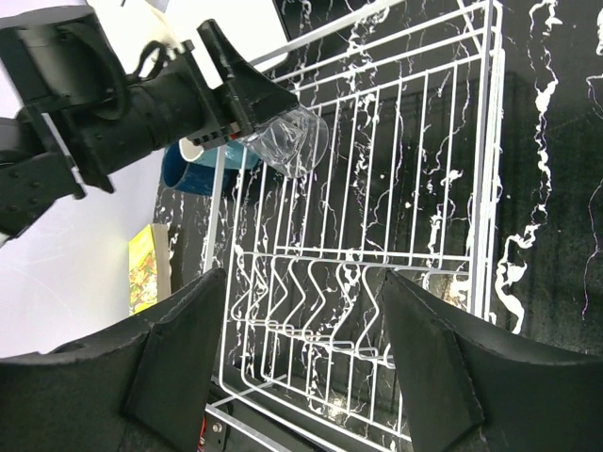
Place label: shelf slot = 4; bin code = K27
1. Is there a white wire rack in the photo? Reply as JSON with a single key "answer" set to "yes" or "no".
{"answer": "yes"}
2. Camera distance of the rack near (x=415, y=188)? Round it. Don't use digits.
thirty-nine centimetres
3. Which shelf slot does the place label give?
The place label gives shelf slot 4.
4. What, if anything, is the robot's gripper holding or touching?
The gripper is at a clear, see-through cup or glass.
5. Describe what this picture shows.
A black robotic gripper reaches a clear cup at a white wire rack on a dark marbled surface, with blue cups and a yellow item nearby.
